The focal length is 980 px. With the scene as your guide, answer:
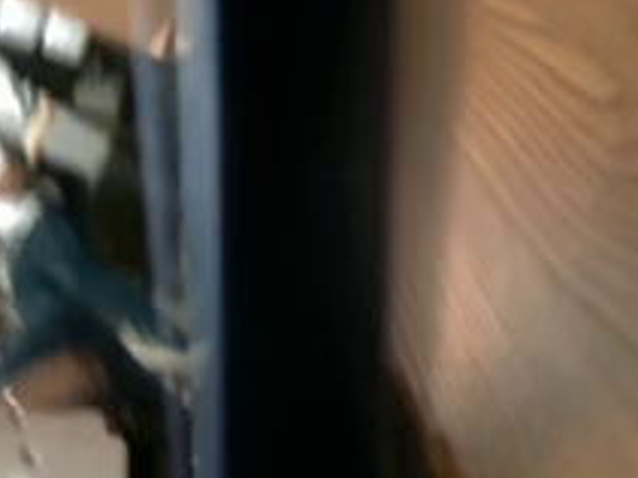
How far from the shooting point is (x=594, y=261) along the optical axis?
1.388ft

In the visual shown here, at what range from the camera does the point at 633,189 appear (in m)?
0.42

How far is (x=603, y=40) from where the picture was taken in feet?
1.54

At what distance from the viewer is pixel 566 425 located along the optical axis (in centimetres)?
40.6

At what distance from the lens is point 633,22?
454 mm

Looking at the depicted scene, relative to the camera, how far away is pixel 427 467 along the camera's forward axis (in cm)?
49.0

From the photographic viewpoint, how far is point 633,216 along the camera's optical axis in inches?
16.14

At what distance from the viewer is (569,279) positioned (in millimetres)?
435

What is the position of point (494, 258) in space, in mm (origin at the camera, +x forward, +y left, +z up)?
(496, -90, -11)

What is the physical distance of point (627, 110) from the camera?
436 millimetres
